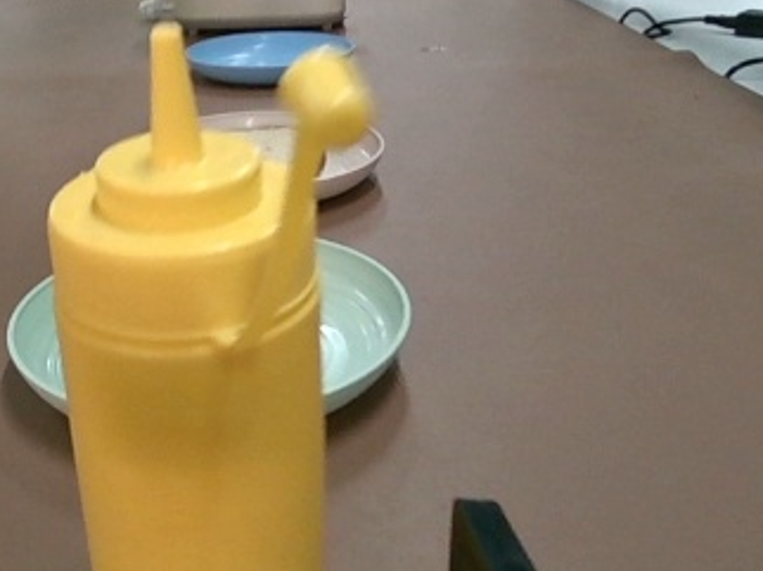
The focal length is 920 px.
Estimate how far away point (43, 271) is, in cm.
57.1
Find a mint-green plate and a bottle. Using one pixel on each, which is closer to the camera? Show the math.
Mint-green plate: pixel (368, 311), depth ≈ 47.6 cm
Bottle: pixel (183, 245), depth ≈ 18.3 cm
Comparison: 18.3 < 47.6
Closer to the camera: bottle
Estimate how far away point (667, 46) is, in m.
1.139
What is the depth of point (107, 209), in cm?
19.2
